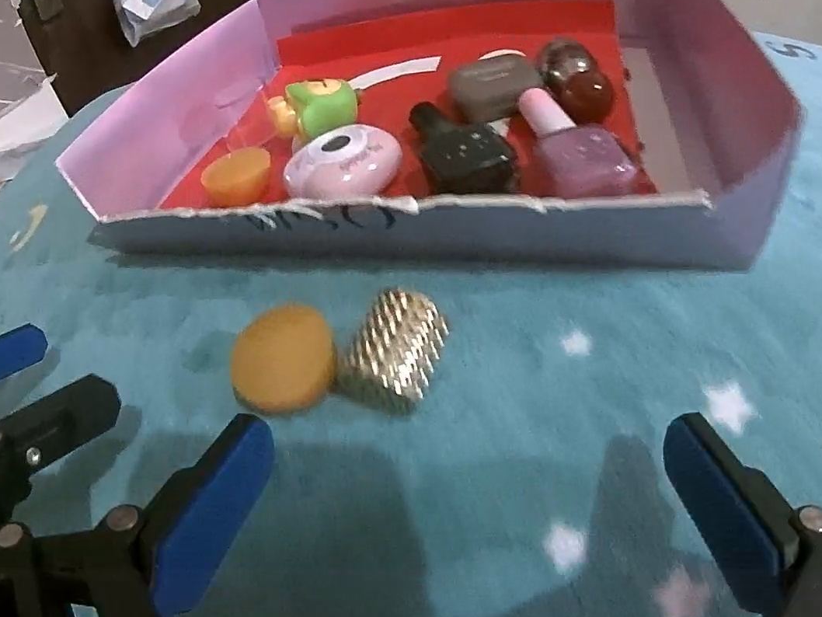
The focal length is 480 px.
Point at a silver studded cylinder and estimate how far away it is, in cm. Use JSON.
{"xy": [385, 367], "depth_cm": 12.6}
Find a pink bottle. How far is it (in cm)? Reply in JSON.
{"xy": [588, 164], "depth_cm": 17.2}
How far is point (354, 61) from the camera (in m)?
0.32
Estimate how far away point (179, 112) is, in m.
0.25
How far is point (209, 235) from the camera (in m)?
0.18
